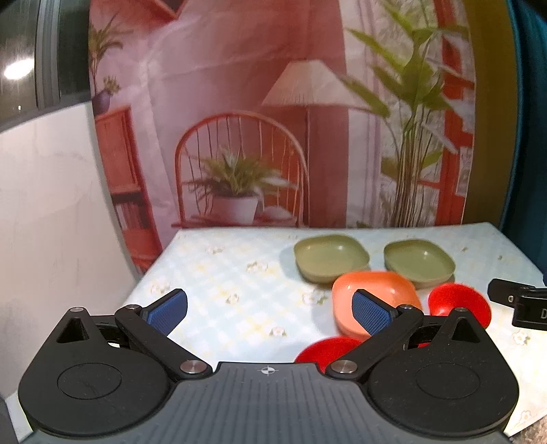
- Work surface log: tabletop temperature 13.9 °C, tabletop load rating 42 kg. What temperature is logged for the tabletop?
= The tabletop temperature is logged as 13.9 °C.
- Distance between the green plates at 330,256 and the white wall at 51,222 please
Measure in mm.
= 893
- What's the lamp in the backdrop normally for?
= Lighting a room
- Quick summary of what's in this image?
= Two black gripper fingers reach over a white patterned table holding red, orange and green dishes, with a backdrop of a pink room with plants, a chair and a lamp behind it.
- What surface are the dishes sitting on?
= They're on a white tabletop or cloth with a small scattered pattern.
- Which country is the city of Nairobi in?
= Nairobi is in Kenya.
